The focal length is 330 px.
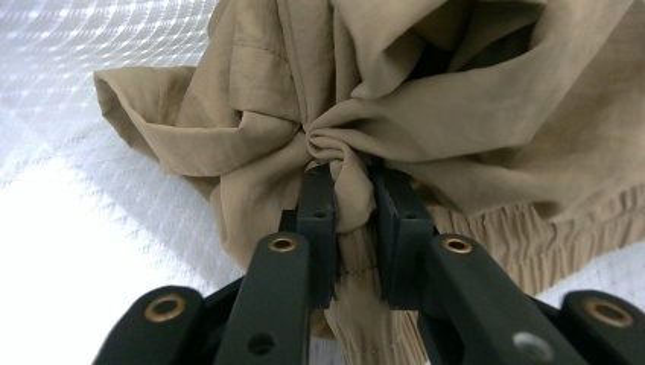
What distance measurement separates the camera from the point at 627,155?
0.085 m

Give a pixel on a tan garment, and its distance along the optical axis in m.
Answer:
(457, 114), 0.076 m

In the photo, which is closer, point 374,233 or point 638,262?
point 374,233

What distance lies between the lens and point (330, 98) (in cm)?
9.1

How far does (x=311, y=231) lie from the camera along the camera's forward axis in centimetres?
7.3

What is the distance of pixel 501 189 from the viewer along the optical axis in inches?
3.39

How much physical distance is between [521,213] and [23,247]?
16.4 centimetres

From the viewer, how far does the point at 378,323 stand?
3.35 inches

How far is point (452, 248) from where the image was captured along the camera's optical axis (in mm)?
69

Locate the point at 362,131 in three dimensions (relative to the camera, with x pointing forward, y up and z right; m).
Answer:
(0.090, 0.014, 0.011)

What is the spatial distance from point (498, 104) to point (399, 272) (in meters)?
0.044

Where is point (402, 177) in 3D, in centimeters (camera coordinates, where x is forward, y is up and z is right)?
(9.1, 0.1, 2.2)

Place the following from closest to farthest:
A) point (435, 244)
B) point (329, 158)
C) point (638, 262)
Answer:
point (435, 244)
point (329, 158)
point (638, 262)

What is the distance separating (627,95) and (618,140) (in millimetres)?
11

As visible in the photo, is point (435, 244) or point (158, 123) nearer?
point (435, 244)

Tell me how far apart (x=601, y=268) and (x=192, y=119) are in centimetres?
16.2

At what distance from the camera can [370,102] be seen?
0.270 feet

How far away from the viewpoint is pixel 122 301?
11.0 cm
